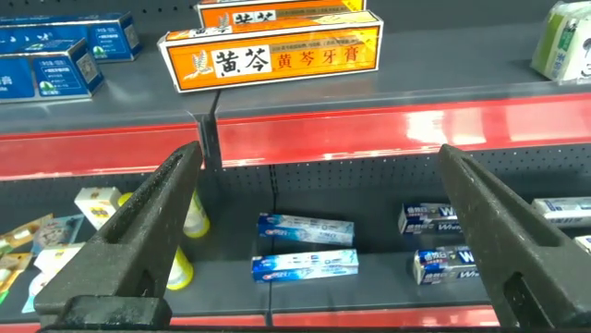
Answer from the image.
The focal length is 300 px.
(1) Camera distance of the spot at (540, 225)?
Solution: Looks like 83 millimetres.
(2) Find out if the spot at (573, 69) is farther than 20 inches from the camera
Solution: no
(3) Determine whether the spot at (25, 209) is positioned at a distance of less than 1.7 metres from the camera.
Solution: yes
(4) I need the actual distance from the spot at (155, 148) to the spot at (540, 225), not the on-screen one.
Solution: Best guess: 287 millimetres.
